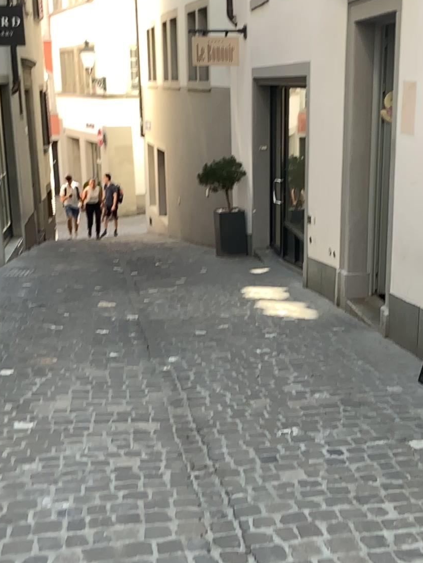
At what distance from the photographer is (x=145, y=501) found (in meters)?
3.04

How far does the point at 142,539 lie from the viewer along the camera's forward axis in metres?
2.73

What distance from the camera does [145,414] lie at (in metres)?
4.12

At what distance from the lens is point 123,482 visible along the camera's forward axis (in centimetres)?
322

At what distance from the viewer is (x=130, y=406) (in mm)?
4249

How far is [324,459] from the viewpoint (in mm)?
3403

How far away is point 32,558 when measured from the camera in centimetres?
262

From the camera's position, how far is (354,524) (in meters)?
2.78
